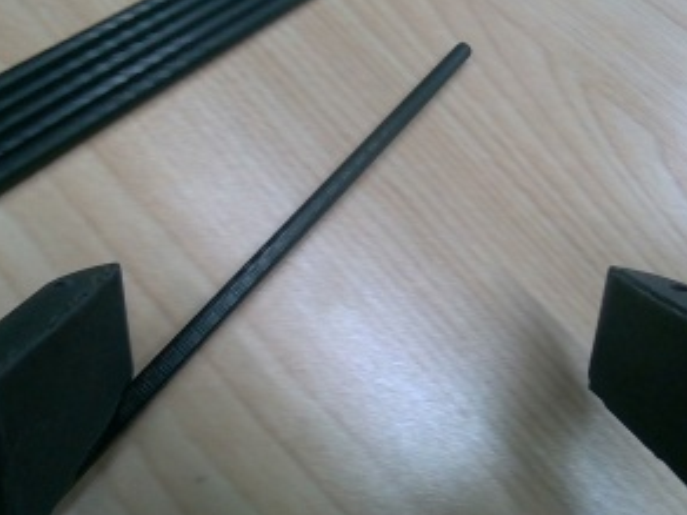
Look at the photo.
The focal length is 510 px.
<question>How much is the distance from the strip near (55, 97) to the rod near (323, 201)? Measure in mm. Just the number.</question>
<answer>65</answer>
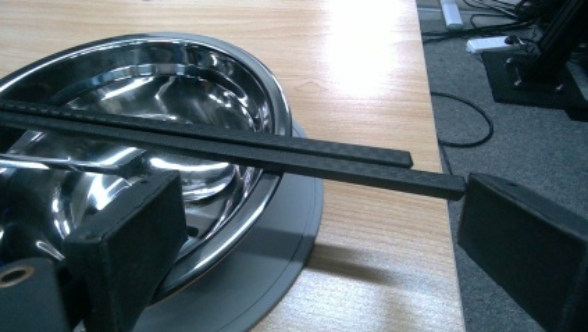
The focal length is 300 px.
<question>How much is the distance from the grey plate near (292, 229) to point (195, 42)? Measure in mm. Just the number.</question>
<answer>103</answer>
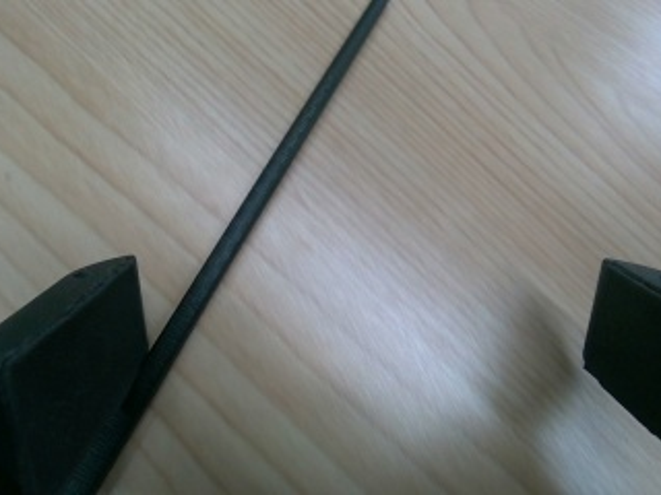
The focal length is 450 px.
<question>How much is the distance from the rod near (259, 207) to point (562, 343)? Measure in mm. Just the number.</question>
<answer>76</answer>
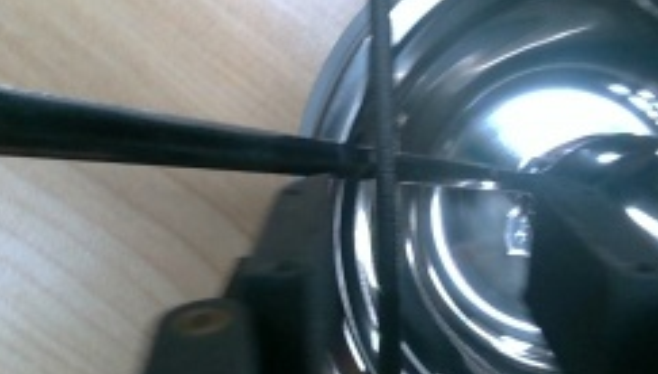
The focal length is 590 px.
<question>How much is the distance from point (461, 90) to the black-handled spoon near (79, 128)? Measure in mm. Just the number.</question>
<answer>93</answer>
